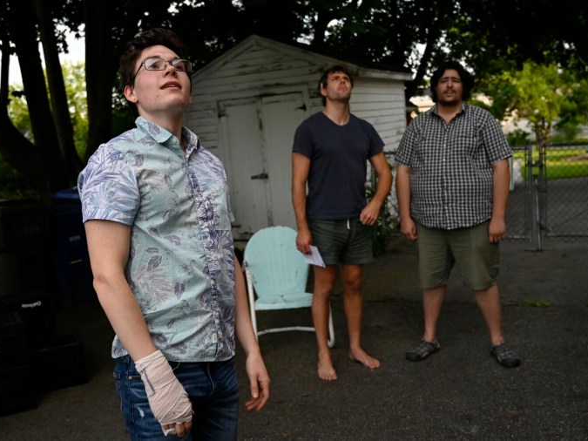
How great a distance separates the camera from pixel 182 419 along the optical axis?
174cm

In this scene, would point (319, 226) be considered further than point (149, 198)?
Yes

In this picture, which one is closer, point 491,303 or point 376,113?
point 491,303

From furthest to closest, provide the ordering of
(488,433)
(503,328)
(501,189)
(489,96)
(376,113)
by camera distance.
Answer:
(489,96)
(376,113)
(503,328)
(501,189)
(488,433)

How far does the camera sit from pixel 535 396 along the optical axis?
4.08m

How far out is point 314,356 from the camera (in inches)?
202

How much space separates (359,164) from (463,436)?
1.86 meters

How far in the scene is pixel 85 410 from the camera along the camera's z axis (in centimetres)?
439

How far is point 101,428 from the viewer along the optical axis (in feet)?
13.4

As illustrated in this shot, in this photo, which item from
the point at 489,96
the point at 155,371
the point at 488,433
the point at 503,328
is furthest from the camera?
the point at 489,96

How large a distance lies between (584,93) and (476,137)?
32.8m

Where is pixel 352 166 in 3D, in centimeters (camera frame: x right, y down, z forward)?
(39, -37, 450)

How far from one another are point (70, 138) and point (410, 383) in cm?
629

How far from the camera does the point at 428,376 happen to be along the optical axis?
454 centimetres

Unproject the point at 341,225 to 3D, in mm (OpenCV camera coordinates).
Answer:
(329, 33, 4574)

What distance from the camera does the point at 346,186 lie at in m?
4.52

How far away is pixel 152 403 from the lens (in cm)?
169

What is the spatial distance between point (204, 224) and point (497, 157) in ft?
10.1

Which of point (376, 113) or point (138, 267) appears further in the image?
point (376, 113)

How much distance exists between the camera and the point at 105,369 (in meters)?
5.15

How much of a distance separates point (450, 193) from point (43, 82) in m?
6.33

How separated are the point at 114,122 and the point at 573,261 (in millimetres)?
7338

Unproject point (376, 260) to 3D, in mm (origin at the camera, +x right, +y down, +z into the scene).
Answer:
(1094, 524, 8802)
